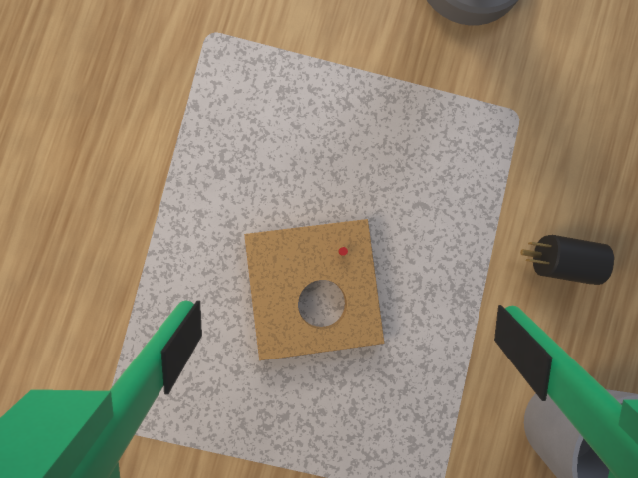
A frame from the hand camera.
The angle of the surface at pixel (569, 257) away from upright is 88 deg.
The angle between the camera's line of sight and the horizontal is 85 deg.
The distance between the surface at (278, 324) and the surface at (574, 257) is 21.8 cm.
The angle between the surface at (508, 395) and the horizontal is 0 deg.
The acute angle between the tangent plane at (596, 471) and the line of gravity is 9 deg.
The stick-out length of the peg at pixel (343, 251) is 0.7 cm.
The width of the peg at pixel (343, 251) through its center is 0.6 cm.
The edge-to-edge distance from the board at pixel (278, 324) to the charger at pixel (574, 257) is 11.3 cm.
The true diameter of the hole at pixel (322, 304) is 3.6 cm.
